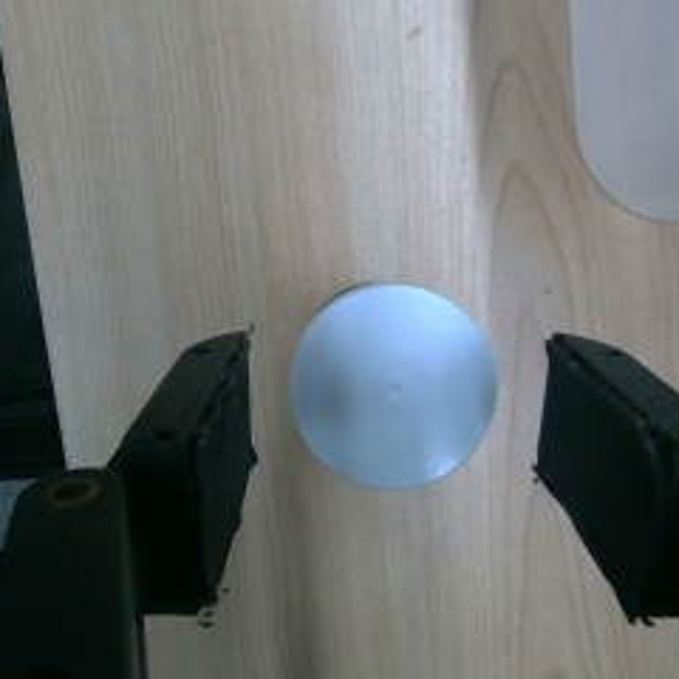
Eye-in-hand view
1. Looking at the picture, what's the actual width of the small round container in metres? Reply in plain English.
That'd be about 0.036 m.
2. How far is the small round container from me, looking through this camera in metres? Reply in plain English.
It's about 0.113 m away.
